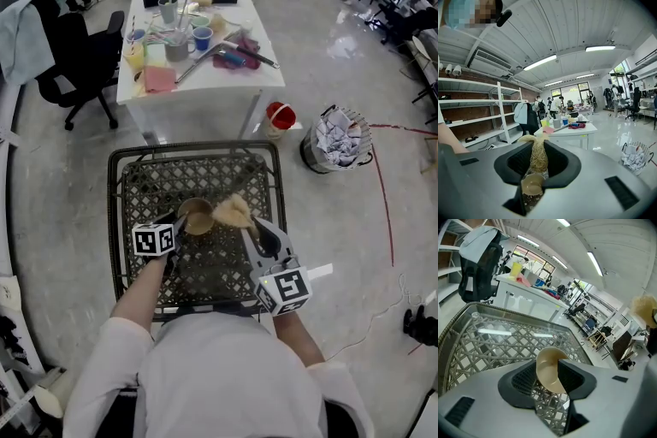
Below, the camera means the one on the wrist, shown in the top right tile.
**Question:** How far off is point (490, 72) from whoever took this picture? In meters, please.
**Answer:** The camera is 1.547 m from point (490, 72).

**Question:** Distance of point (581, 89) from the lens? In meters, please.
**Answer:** It's about 4.804 m away.

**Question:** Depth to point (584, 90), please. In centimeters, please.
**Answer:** Estimated at 473.5 cm.

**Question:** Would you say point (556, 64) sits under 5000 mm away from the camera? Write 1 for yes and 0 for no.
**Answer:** 1

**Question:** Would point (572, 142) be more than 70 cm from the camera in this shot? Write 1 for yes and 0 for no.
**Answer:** 1

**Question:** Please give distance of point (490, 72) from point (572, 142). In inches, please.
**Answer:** It comes to 132.9 in.

